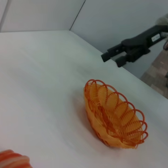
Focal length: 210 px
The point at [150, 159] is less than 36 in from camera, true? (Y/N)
Y
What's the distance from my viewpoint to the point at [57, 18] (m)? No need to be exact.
0.77 m
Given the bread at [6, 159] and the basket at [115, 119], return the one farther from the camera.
the basket
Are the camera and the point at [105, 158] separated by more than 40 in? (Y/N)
N
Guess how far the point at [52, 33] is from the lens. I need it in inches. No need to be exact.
30 in
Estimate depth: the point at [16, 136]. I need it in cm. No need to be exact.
32 cm
